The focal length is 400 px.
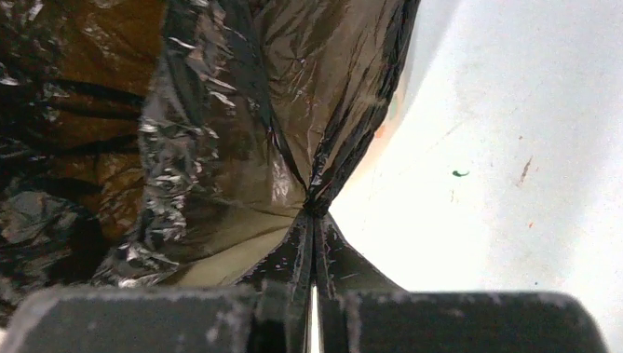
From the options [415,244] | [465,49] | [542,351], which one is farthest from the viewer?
[415,244]

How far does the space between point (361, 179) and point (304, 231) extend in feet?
0.81

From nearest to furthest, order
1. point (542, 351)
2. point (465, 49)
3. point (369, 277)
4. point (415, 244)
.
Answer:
1. point (542, 351)
2. point (369, 277)
3. point (465, 49)
4. point (415, 244)

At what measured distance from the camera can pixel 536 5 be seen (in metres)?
0.28

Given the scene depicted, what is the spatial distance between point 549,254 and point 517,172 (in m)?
0.06

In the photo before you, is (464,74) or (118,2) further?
(464,74)

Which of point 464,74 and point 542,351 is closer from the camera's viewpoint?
point 542,351

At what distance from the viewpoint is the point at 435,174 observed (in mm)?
324

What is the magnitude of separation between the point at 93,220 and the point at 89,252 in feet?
0.08

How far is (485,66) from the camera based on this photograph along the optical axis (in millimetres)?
296

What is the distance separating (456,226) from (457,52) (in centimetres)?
13.7

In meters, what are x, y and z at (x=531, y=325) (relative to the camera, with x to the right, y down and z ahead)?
(0.018, 0.012, 0.032)

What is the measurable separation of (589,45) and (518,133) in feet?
0.24

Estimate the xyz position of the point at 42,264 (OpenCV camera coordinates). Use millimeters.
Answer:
(-121, 40, 182)

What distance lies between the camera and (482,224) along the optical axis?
311mm

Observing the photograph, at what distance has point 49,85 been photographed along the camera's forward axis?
0.26 meters

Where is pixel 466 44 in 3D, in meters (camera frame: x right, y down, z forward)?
(0.118, -0.101, 0.301)

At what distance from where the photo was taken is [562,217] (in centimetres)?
28.4

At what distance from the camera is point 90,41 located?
0.28m

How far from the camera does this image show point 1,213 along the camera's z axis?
21.0cm

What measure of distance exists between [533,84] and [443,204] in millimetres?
111

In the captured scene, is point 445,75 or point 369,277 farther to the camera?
point 445,75

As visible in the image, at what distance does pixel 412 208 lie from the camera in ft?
1.10
